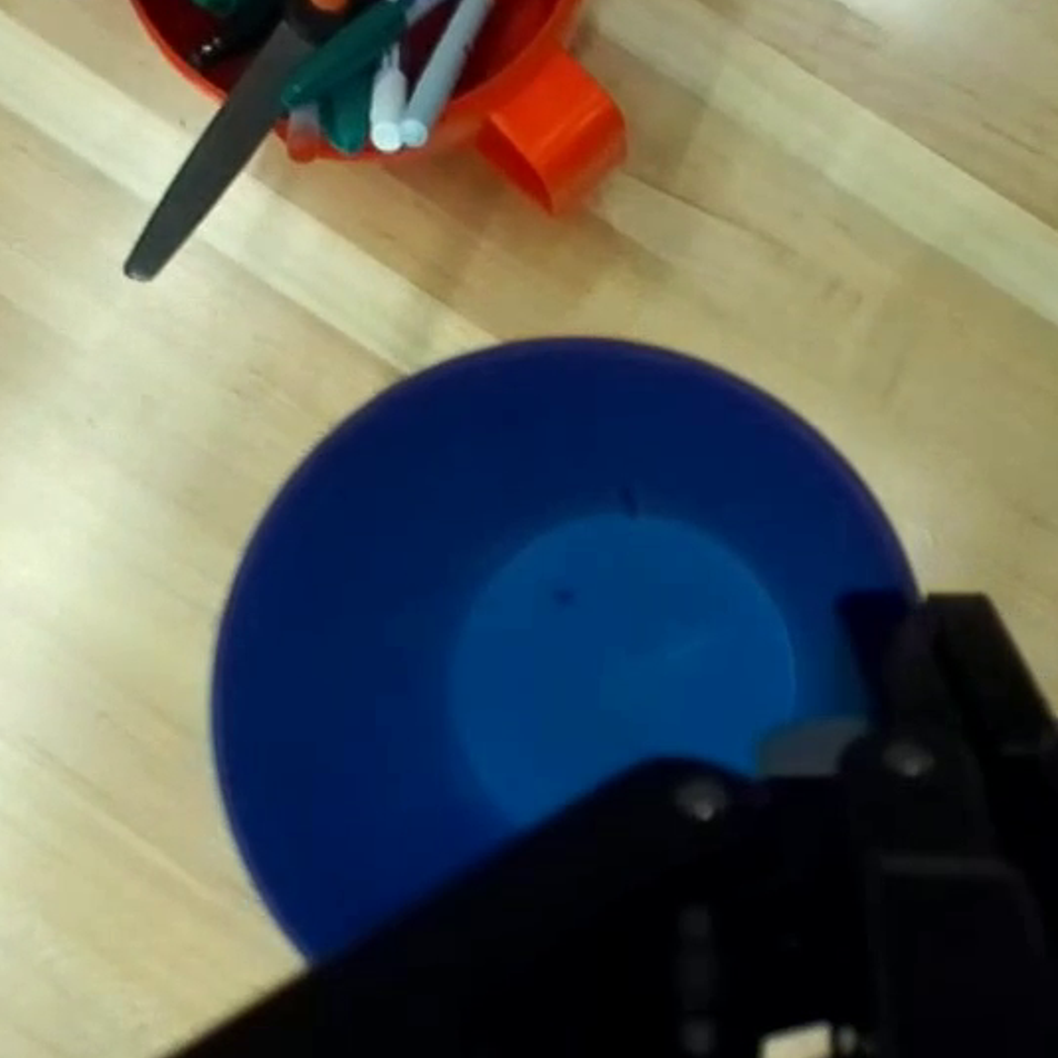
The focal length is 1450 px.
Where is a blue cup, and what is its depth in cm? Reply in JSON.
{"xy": [414, 614], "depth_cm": 19.0}
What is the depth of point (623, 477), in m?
0.192
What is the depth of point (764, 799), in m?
0.121
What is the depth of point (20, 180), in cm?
48.7
